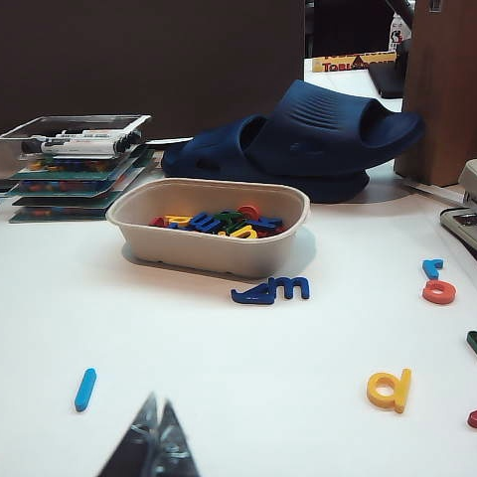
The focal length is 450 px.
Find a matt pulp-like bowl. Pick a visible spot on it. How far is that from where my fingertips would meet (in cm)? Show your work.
Where the fingertips would meet: pixel (158, 413), depth ≈ 9.6 cm
Matt pulp-like bowl: pixel (210, 239), depth ≈ 37.6 cm
Ahead = object depth − fingertip depth = 37.6 − 9.6 = 28.0 cm
Right of the fingertips ≈ 1.7 cm
Down from the fingertips ≈ -3.5 cm
Straight-line distance = √(ahead² + right² + down²) = √(28.0² + 1.7² + (-3.5)²) = 28.3 cm
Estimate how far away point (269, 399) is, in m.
0.284
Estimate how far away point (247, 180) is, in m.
0.531
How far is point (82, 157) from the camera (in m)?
0.557
